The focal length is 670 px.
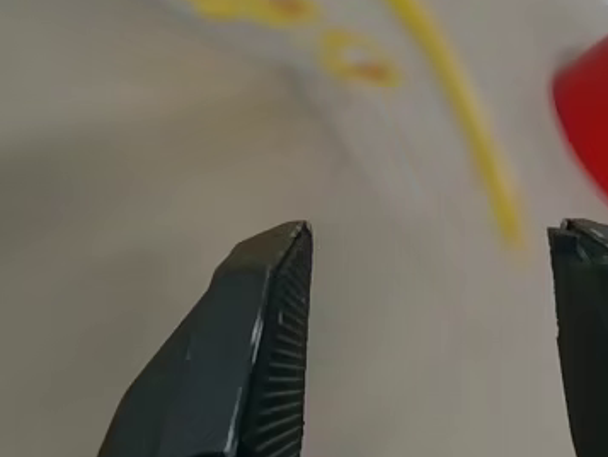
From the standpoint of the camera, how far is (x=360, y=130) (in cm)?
24.1

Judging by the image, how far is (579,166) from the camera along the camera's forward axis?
1.143ft

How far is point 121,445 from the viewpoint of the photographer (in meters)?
0.065

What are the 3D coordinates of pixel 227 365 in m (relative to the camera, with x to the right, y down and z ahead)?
(-0.007, 0.013, 0.068)

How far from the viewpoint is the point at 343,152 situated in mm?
231

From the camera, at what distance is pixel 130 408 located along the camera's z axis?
0.221 feet

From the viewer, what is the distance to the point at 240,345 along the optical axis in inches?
2.73

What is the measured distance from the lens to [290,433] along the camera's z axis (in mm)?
80

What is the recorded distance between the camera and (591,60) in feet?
1.170

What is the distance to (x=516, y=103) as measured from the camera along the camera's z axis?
335 mm
